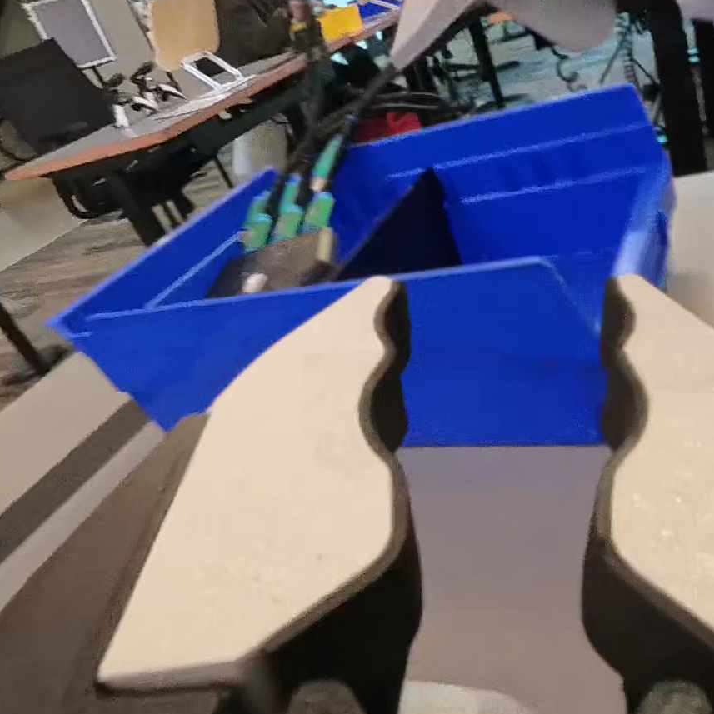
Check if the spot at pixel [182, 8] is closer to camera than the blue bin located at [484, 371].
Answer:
no
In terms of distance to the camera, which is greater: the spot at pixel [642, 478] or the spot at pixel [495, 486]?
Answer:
The spot at pixel [495, 486] is the farther one.
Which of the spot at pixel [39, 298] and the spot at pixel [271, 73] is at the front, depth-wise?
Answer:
The spot at pixel [271, 73] is closer to the camera.
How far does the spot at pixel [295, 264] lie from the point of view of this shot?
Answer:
It's 41.1 centimeters away.
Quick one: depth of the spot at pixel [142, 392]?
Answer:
About 39.4 centimeters.
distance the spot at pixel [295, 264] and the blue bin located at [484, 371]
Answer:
16.8 centimeters or so.
